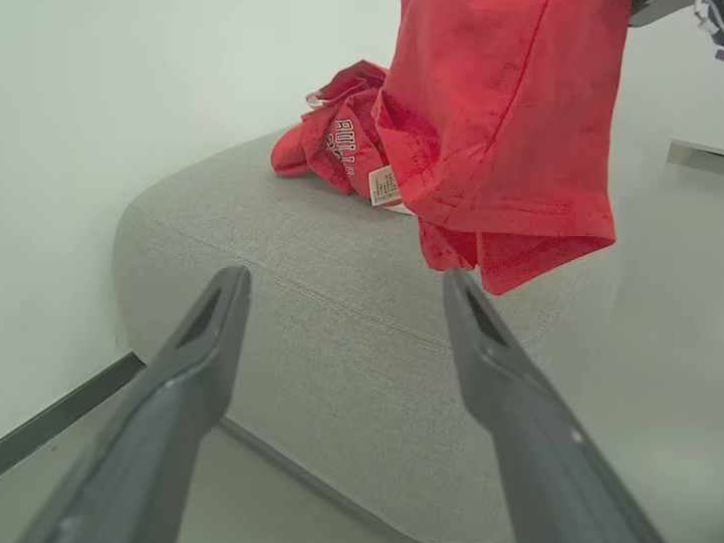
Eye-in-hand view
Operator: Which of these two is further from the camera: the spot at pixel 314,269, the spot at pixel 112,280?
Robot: The spot at pixel 112,280.
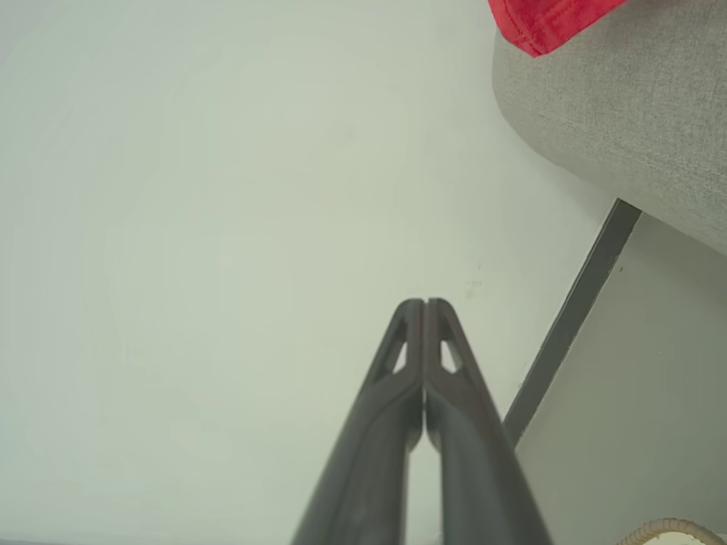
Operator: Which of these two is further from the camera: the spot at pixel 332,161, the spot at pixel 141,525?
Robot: The spot at pixel 141,525.
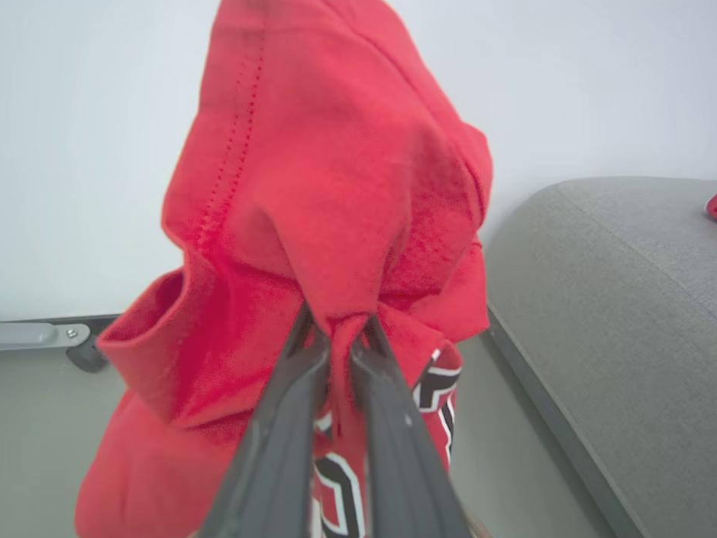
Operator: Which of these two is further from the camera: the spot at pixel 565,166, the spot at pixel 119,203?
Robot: The spot at pixel 565,166.
